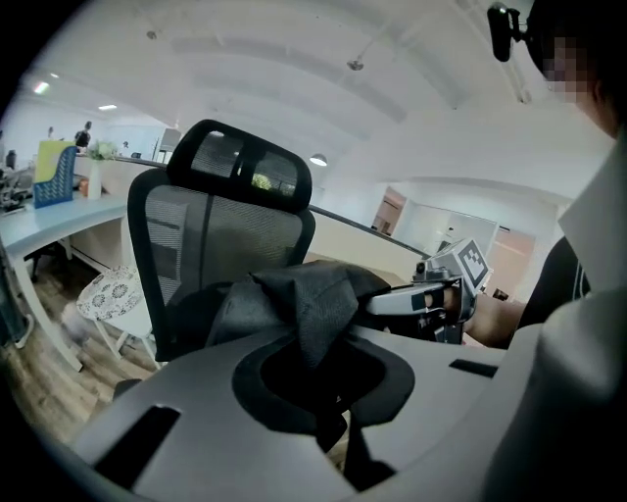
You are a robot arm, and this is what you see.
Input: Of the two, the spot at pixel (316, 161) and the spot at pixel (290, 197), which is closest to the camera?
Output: spot at pixel (290, 197)
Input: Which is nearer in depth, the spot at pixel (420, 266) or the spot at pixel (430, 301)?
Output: spot at pixel (430, 301)
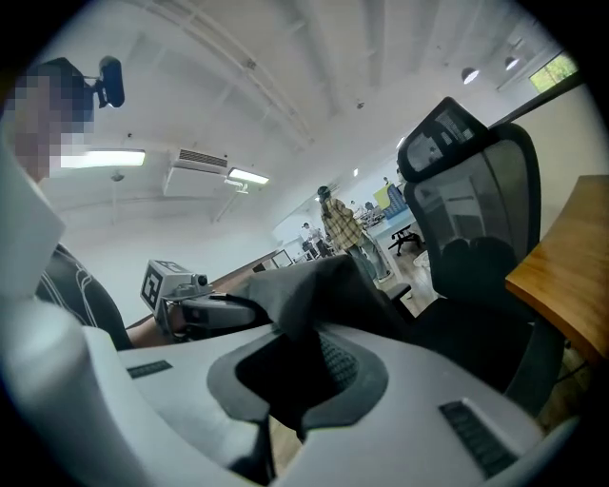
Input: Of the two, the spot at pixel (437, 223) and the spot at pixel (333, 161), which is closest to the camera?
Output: spot at pixel (437, 223)
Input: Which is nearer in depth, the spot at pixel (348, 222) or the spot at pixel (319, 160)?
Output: spot at pixel (348, 222)
